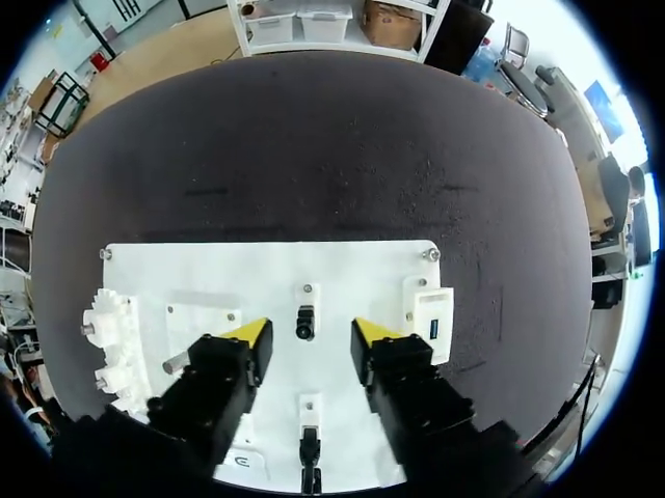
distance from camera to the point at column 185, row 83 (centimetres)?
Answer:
approx. 17.3 centimetres
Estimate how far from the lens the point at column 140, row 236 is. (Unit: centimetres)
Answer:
approx. 14.7 centimetres
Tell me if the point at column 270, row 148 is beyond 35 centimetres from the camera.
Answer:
no
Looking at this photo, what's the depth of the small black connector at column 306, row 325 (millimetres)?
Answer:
approx. 91 millimetres
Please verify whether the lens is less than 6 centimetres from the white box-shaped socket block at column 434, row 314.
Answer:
no
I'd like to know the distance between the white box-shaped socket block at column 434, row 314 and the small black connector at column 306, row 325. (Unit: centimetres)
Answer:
approx. 8.0 centimetres
